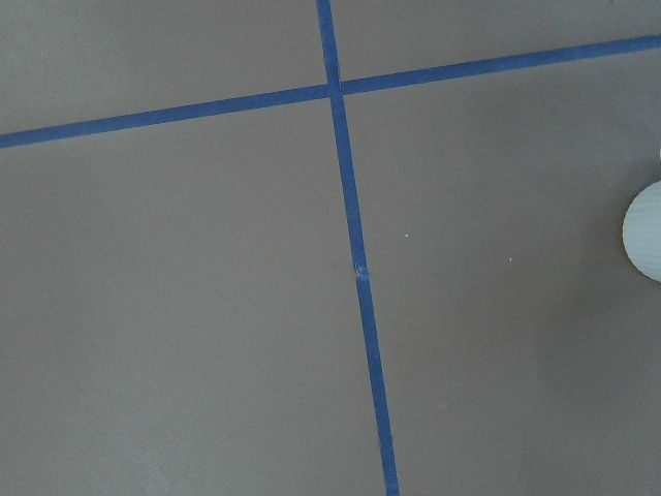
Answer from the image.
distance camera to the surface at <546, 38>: 348 millimetres
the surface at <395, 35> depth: 349 millimetres
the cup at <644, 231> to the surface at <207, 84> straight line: 330 millimetres
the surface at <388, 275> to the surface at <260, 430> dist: 154 millimetres
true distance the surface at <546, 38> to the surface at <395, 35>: 110 millimetres
